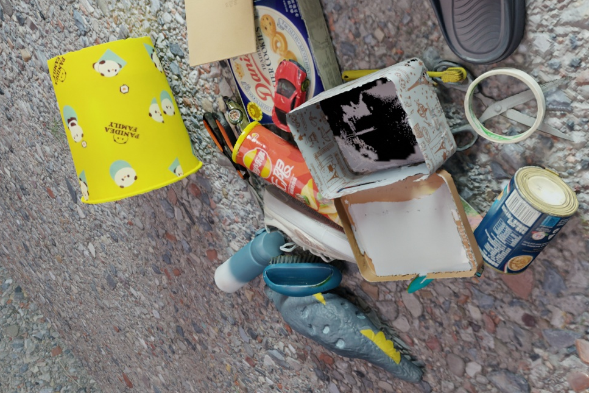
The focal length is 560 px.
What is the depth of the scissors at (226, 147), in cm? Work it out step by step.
Edge pixels: (204, 112), (263, 203)
Physical span parallel to the image plane ≈ 19.2 cm
Span in pixels = √((263 − 204)² + (203 − 112)²) = 108 px
Depth = focal length × physical span / span in pixels = 560 × 19.2 / 108 = 99.6 cm
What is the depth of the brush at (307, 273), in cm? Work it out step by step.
Edge pixels: (262, 276), (342, 276)
Physical span parallel to the image plane ≈ 13.6 cm
Span in pixels = 342 − 262 = 80 px
Depth = focal length × physical span / span in pixels = 560 × 13.6 / 80 = 95.2 cm
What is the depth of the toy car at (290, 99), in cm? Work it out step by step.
Edge pixels: (293, 60), (287, 132)
Physical span parallel to the image plane ≈ 10.0 cm
Span in pixels = √((293 − 287)² + (132 − 60)²) = 72 px
Depth = focal length × physical span / span in pixels = 560 × 10.0 / 72 = 77.8 cm
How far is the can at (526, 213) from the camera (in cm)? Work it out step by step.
Edge pixels: (558, 176), (486, 263)
Physical span parallel to the image plane ≈ 13.0 cm
Span in pixels = √((558 − 486)² + (263 − 176)²) = 113 px
Depth = focal length × physical span / span in pixels = 560 × 13.0 / 113 = 64.4 cm
